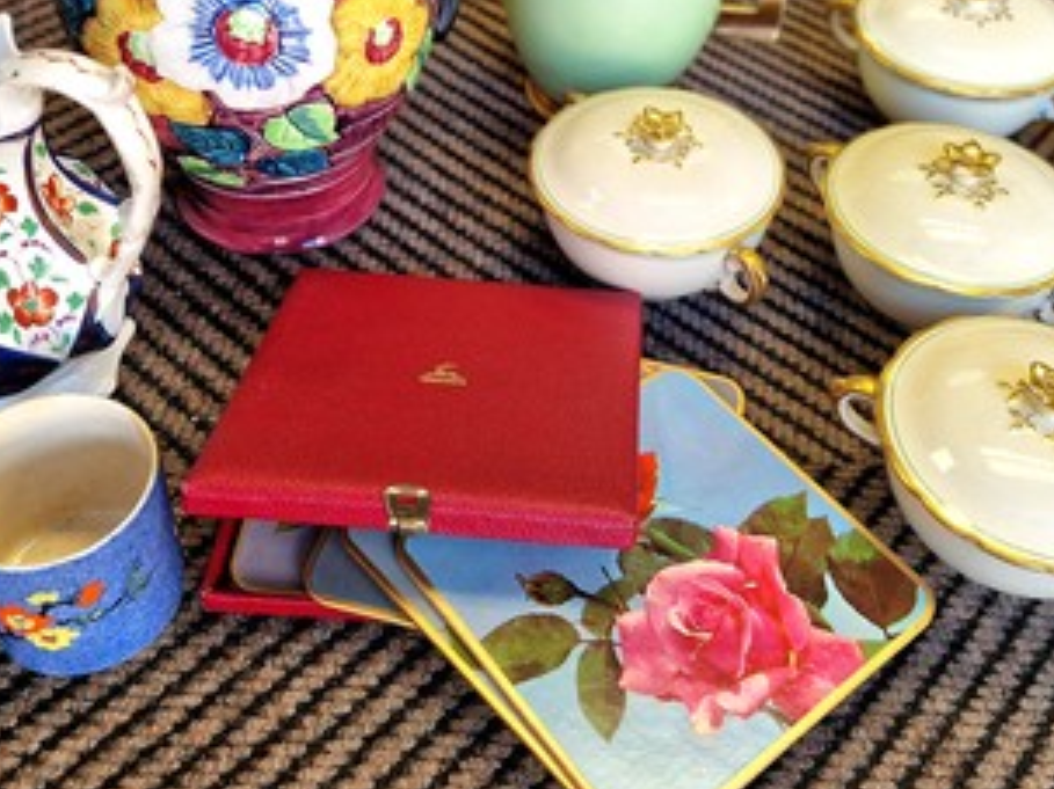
depth to the blue floral mug at (60, 533):
67.0 centimetres.
